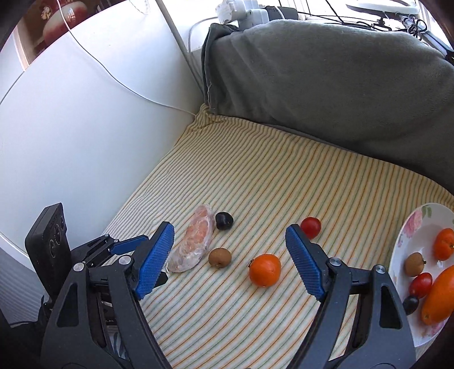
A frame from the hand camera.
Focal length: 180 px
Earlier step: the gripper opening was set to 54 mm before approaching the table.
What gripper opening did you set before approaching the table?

I set the gripper opening to 54 mm.

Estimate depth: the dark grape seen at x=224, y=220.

0.225 meters

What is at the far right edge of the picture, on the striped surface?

A plate of assorted produce

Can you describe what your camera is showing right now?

Several small round fruits and a pale, elongated piece lie on a striped beige surface, with a plate of produce on the right and black and blue gripper parts in the foreground.

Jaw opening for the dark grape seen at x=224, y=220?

0.024 meters

